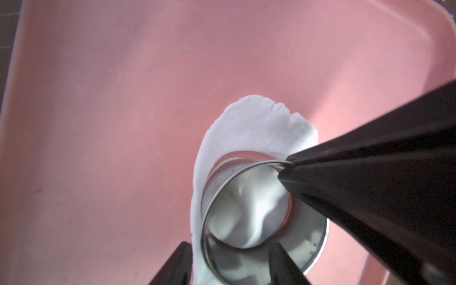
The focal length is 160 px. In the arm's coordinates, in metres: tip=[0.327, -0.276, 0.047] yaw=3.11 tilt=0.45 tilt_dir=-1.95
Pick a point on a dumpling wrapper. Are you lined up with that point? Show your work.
Dumpling wrapper: at (249, 212)
Spot straight below the gripper: (220, 206)
Error right in the image: about 0.020 m
Error up in the image: about 0.002 m
Image right, in the arm's axes = (cos(yaw), sin(yaw)) = (cos(3.11), sin(3.11)) = (-1.000, 0.032)
Image up, in the arm's axes = (-sin(yaw), cos(yaw)) = (-0.032, -1.000)
Move = error right * image right + error up * image up = 0.020 * (-1.000, 0.032) + 0.002 * (-0.032, -1.000) = (-0.020, -0.001) m
New position = tip + move = (0.327, -0.276) + (-0.020, -0.001) = (0.307, -0.277) m
Distance to move = sqrt((-0.020)^2 + (-0.001)^2) = 0.02002 m
Lined up (within 0.02 m)? 0.02002 >= 0.02, so no
